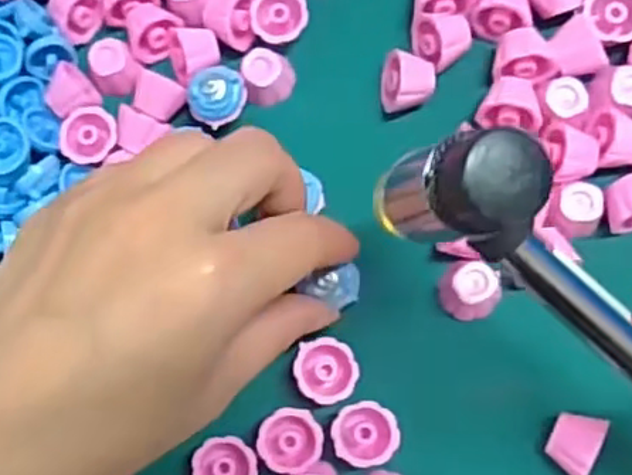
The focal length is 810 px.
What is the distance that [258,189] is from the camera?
21.5 centimetres

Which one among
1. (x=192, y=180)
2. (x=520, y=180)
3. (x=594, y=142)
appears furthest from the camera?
(x=594, y=142)

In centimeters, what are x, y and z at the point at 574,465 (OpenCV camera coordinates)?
(8.0, 7.1, 26.0)

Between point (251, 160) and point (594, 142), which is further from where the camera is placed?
point (594, 142)

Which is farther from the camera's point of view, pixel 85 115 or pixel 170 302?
pixel 85 115

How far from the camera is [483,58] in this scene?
0.292 meters

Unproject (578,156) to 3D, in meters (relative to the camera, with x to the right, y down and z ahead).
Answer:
(0.086, -0.027, 0.274)

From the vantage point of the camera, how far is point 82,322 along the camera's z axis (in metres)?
0.187

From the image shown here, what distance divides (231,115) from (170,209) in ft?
0.308

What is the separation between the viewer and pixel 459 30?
28.3 cm

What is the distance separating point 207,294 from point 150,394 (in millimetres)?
28

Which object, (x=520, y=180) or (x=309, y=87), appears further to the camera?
(x=309, y=87)

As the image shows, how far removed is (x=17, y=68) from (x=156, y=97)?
54mm

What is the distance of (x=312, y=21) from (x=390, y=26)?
0.094 ft

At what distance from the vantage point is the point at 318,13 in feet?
0.990

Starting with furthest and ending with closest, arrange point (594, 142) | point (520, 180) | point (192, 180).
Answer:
point (594, 142)
point (192, 180)
point (520, 180)

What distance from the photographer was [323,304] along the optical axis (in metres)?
0.252

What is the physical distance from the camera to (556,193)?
10.76 inches

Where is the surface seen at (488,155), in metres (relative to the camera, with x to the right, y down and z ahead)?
(0.036, -0.017, 0.175)

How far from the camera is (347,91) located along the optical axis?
295mm

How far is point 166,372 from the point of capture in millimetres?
192

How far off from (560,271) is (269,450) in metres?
0.113

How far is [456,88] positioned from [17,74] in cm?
15.9
